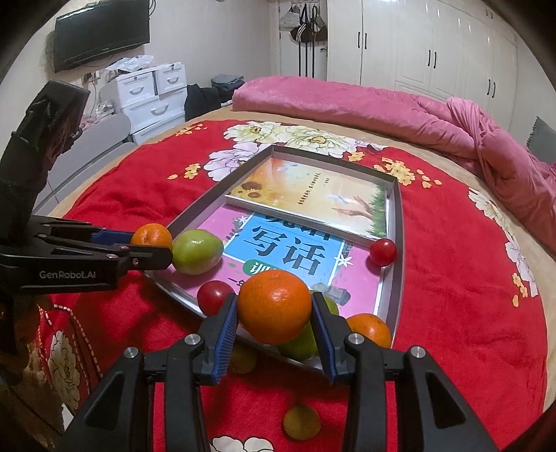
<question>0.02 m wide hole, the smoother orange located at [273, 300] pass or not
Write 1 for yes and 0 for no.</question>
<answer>0</answer>
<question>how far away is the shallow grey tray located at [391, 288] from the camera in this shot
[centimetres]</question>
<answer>17.6 cm</answer>
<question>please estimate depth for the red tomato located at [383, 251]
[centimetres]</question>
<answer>19.5 cm</answer>
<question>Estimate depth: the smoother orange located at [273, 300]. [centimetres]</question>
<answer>9.8 cm</answer>
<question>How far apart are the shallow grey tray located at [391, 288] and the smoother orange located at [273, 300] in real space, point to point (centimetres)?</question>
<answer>13.4 cm</answer>
